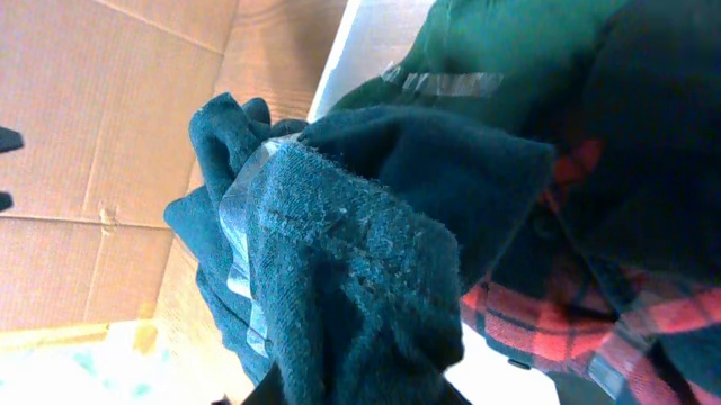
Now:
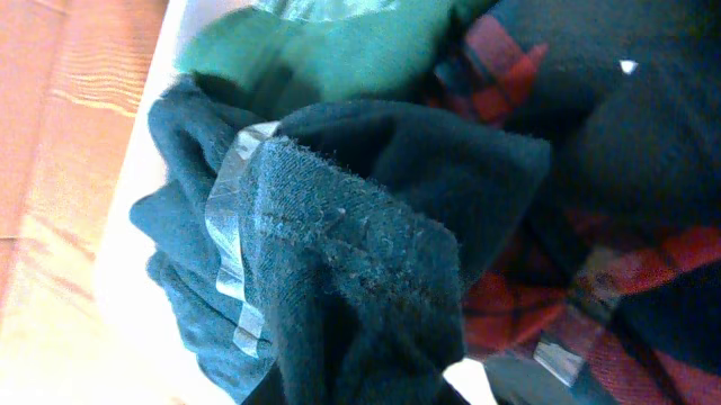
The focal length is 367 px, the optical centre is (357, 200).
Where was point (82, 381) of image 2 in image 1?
[217, 349]
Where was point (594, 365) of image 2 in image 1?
[632, 383]
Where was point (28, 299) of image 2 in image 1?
[181, 278]
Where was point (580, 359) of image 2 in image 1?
[622, 378]
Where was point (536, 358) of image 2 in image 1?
[590, 374]
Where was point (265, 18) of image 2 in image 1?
[389, 89]
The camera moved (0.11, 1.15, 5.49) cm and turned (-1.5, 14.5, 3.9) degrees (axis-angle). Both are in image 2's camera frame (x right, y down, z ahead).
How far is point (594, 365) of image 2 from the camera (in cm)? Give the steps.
Match in image 1: (632, 383)
Lens distortion: small
Corrected for the turn = (632, 383) rotated by (1.5, -14.5, -3.9) degrees = (515, 334)
Parallax in x = 515 - 594 = -79 px
Pixels from centre = 515 - 357 = 158 px
Depth = (focal length * move right - pixels from centre * move ahead) / parallax = (367 * 0.11 - 158 * 5.49) / (-79) = (40.37 - 867.42) / (-79) = -827.05 / (-79) = 10.5 cm
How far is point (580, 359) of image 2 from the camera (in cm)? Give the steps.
Match in image 1: (622, 378)
Lens distortion: small
Corrected for the turn = (622, 378) rotated by (1.5, -14.5, -3.9) degrees = (507, 331)
Parallax in x = 507 - 580 = -73 px
Pixels from centre = 507 - 357 = 150 px
Depth = (focal length * move right - pixels from centre * move ahead) / parallax = (367 * 0.11 - 150 * 5.49) / (-73) = (40.37 - 823.5) / (-73) = -783.13 / (-73) = 10.7 cm
